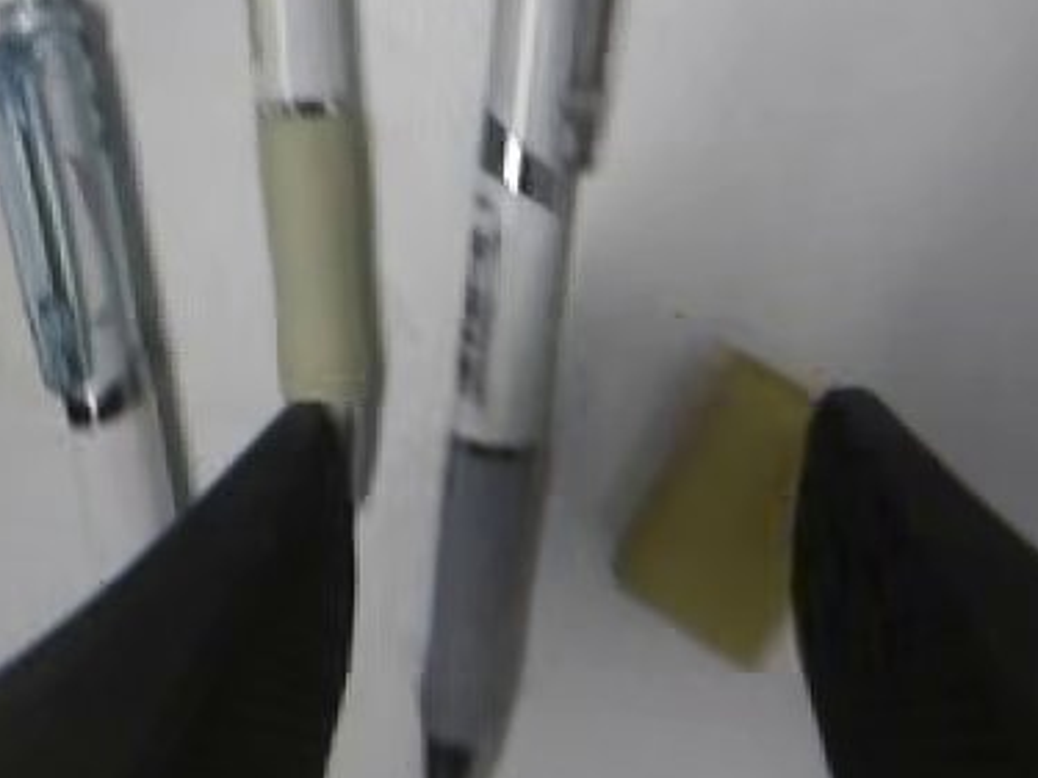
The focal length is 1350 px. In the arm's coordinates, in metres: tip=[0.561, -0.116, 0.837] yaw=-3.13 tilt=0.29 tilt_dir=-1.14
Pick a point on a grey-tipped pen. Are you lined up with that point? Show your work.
Grey-tipped pen: at (516, 245)
Spot straight below the gripper: (618, 364)
Offset right in the image ≈ -0.013 m
Offset up in the image ≈ 0.015 m
Image right, in the arm's axes = (cos(yaw), sin(yaw)) = (cos(-3.13), sin(-3.13)) = (-1.000, -0.012)
Image up, in the arm's axes = (-sin(yaw), cos(yaw)) = (0.012, -1.000)
Move = offset right × image right + offset up × image up = -0.013 × (-1.000, -0.012) + 0.015 × (0.012, -1.000) = (0.013, -0.015) m
Target = tip + move = (0.561, -0.116) + (0.013, -0.015) = (0.574, -0.131) m
Distance to move = √(0.013² + (-0.015)²) = 0.01985 m
Lined up (within 0.02 m)? 0.01985 < 0.02, so yes
